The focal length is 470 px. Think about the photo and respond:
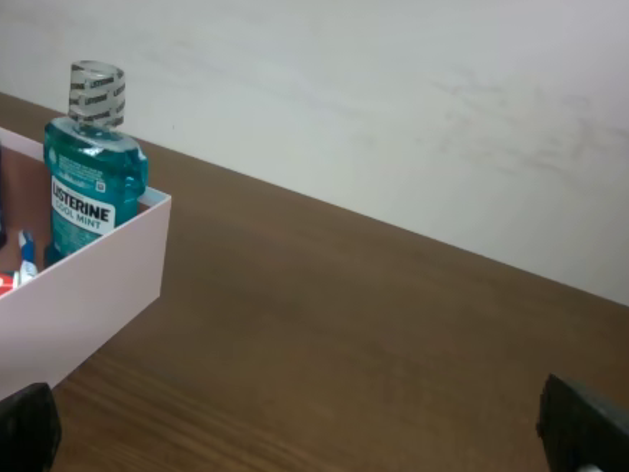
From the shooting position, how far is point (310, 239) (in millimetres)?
538

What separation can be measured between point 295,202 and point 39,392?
0.538 m

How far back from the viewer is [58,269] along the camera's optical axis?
0.239 meters

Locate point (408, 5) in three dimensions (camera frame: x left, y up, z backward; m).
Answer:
(-0.105, 0.260, -0.533)

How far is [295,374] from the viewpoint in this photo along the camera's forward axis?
34.6cm

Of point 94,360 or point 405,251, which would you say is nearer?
point 94,360

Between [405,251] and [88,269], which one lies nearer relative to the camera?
[88,269]

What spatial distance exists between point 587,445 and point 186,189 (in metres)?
0.533

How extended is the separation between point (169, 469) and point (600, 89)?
56.0 cm

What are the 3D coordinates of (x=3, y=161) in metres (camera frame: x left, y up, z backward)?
(0.256, 0.061, -0.366)

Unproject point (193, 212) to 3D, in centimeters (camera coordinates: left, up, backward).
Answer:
(13.7, 2.7, -51.9)

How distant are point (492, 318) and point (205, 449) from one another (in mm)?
335

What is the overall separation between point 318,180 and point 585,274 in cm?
36.2

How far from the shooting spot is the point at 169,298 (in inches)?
15.01

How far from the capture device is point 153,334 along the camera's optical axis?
1.116 feet

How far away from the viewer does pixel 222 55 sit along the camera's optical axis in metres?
0.597

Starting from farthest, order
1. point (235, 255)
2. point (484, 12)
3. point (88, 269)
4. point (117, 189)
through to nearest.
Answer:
1. point (484, 12)
2. point (235, 255)
3. point (117, 189)
4. point (88, 269)

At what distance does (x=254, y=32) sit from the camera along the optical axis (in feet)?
1.895

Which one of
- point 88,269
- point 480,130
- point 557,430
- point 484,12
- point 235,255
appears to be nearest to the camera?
point 557,430

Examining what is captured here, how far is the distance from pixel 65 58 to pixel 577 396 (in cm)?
74.7

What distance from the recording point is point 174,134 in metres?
0.658

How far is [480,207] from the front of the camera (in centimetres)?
61.0
